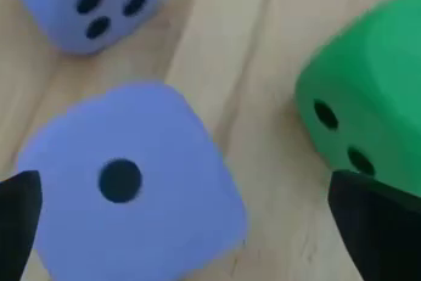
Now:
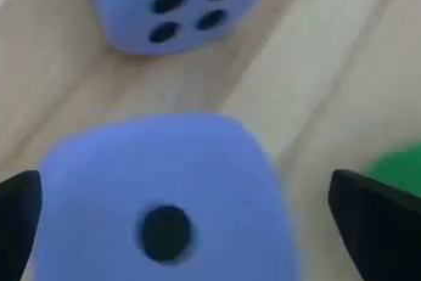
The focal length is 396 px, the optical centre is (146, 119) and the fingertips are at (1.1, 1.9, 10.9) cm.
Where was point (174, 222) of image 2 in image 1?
[125, 170]
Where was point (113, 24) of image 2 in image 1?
[53, 34]
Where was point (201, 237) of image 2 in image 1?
[147, 177]
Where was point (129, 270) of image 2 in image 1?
[100, 213]
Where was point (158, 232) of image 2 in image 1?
[115, 181]
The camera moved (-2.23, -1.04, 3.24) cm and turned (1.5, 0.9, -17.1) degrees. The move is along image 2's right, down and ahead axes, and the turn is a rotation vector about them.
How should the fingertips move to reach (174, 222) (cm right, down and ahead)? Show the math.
Same point in image 1: (125, 170)
Lens distortion: small
Corrected for the turn = (125, 170) rotated by (-1.5, -0.9, 17.1) degrees = (103, 171)
Shift in x = 103 - 174 = -71 px
Pixels from centre = 103 - 146 = -43 px
Depth = (focal length * move right - pixels from centre * move ahead) / shift = (396 * (-2.23) - (-43) * 3.24) / (-71) = (-883.08 - (-139.32)) / (-71) = -743.76 / (-71) = 10.5 cm
Right of the camera = (x - centre x) * depth / focal length = (174 - 146) * 10.5 / 396 = 0.7 cm
Down from the camera = (y - centre y) * depth / focal length = (222 - 119) * 10.5 / 396 = 2.7 cm
From the fingertips = (right, down, depth) - fingertips = (0.7, 2.7, 10.5) - (1.1, 1.9, 10.9) = (-0.4, 0.8, -0.4) cm
Between the fingers? yes
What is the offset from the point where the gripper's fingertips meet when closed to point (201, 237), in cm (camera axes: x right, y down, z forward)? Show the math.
Same point in image 1: (147, 177)
Lens distortion: small
Corrected for the turn = (147, 177) rotated by (-1.5, -0.9, 17.1) degrees = (122, 184)
Shift in x = 122 - 201 = -79 px
Pixels from centre = 122 - 146 = -24 px
Depth = (focal length * move right - pixels from centre * move ahead) / shift = (396 * (-2.23) - (-24) * 3.24) / (-79) = (-883.08 - (-77.76)) / (-79) = -805.32 / (-79) = 10.2 cm
Right of the camera = (x - centre x) * depth / focal length = (201 - 146) * 10.2 / 396 = 1.4 cm
Down from the camera = (y - centre y) * depth / focal length = (237 - 119) * 10.2 / 396 = 3.0 cm
From the fingertips = (right, down, depth) - fingertips = (1.4, 3.0, 10.2) - (1.1, 1.9, 10.9) = (0.3, 1.1, -0.7) cm
Between the fingers? yes
